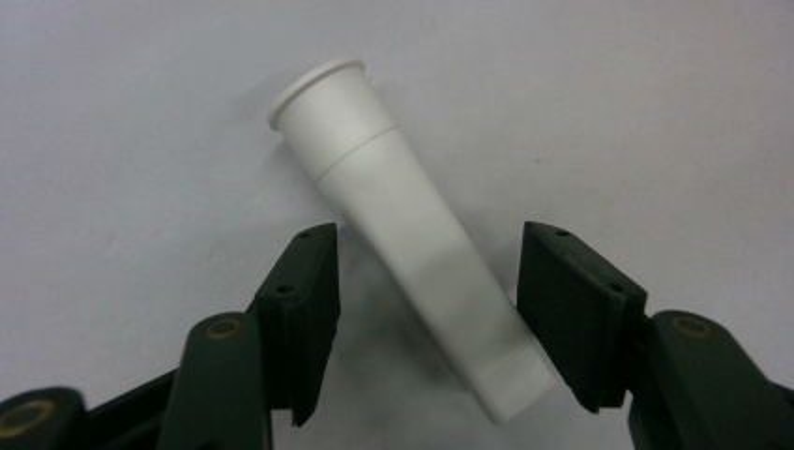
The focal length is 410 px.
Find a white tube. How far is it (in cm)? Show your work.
Pixel: (332, 119)
Edges: (303, 77), (540, 393)
Span in pixels = √((540 - 303)² + (393 - 77)²) = 395 px
Actual span ≈ 8.7 cm
Depth = focal length × actual span / span in pixels = 410 × 8.7 / 395 = 9.0 cm
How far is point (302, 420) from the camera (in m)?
0.068
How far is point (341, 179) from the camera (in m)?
0.088
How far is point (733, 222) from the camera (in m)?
0.121
